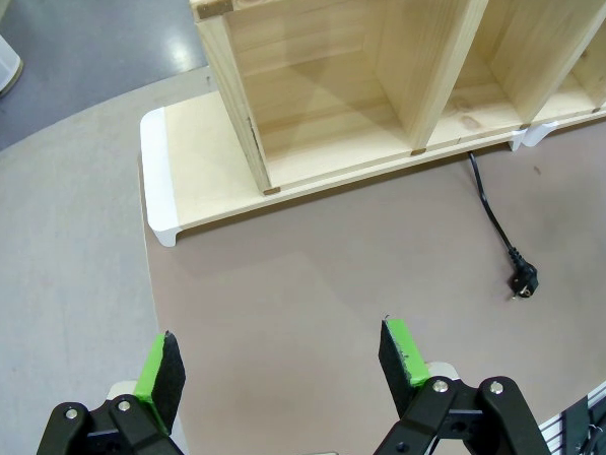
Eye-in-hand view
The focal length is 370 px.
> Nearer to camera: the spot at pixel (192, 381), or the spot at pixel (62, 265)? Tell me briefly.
The closer one is the spot at pixel (192, 381).
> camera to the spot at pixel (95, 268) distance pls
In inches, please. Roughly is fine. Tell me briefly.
About 54 inches from the camera.
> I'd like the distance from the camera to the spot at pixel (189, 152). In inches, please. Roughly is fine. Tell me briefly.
I'd estimate 19 inches.
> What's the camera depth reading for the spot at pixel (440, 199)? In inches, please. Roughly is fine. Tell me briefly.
Roughly 19 inches.
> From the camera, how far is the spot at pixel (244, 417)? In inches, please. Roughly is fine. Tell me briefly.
Depth: 16 inches.
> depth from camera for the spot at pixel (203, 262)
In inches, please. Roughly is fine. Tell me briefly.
Somewhere near 19 inches.
